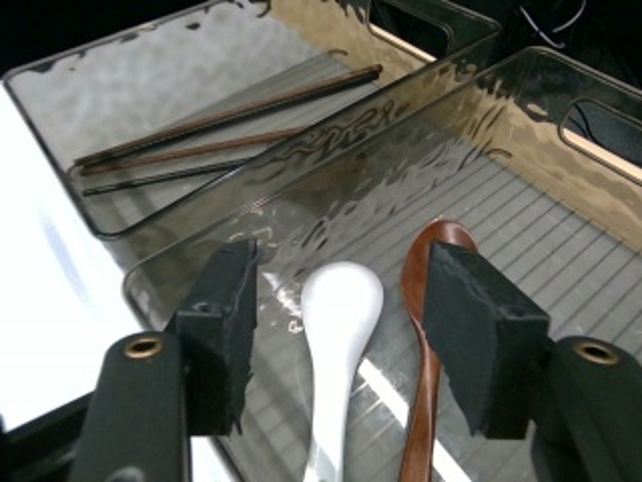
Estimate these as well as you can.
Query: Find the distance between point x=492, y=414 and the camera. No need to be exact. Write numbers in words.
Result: Eight centimetres.
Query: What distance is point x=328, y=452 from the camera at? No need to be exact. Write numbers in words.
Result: Nineteen centimetres.
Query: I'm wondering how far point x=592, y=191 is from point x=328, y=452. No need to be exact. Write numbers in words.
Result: Twenty-two centimetres.
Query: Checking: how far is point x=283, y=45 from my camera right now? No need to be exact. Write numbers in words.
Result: Thirty-six centimetres.
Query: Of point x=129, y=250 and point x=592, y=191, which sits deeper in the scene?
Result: Point x=592, y=191.
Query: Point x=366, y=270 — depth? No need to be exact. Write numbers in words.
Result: Twenty-four centimetres.
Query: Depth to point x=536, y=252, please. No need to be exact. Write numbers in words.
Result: Twenty-six centimetres.
